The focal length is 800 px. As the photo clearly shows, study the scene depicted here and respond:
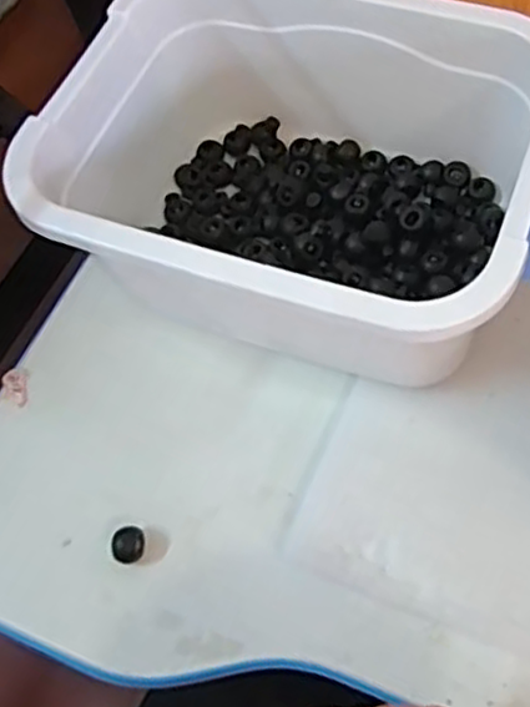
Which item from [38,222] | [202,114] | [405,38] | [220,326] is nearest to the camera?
[38,222]

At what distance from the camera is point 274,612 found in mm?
414

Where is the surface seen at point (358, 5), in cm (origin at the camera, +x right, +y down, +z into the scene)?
(5.1, -19.3, 42.1)

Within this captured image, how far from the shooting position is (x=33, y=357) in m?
0.491

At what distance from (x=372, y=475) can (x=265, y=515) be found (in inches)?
2.35

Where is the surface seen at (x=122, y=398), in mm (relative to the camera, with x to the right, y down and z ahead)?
(-80, 24, 477)

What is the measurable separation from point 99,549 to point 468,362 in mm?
219

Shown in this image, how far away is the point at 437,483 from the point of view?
16.36 inches

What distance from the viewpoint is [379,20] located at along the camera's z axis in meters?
0.422

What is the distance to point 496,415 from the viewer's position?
16.55 inches

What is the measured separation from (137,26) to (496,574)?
1.142 ft

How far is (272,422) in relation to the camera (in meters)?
0.454

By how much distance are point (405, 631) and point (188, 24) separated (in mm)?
352

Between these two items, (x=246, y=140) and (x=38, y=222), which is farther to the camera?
(x=246, y=140)

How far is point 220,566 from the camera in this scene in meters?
0.425

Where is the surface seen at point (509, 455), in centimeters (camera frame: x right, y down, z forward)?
(12.8, 5.3, 41.1)

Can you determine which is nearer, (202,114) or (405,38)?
(405,38)

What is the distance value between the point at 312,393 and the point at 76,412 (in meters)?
0.136

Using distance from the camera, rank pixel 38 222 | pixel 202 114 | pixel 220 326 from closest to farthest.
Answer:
pixel 38 222 < pixel 220 326 < pixel 202 114

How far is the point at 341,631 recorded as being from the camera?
404 millimetres

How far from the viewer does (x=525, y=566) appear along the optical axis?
39.6cm

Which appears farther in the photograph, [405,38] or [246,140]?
[246,140]

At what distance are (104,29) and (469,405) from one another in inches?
11.26
